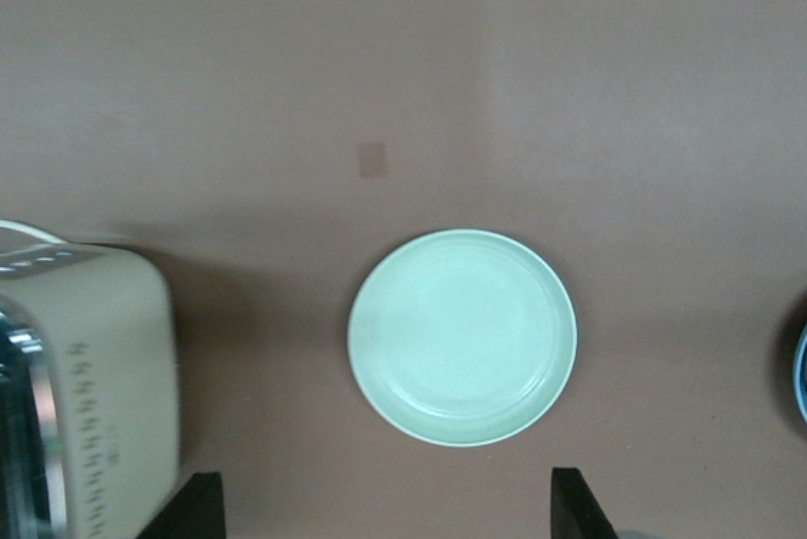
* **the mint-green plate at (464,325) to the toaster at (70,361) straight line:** 30.2 cm
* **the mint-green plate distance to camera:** 50.1 cm
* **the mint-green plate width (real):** 20.2 cm
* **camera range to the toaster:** 34.9 cm
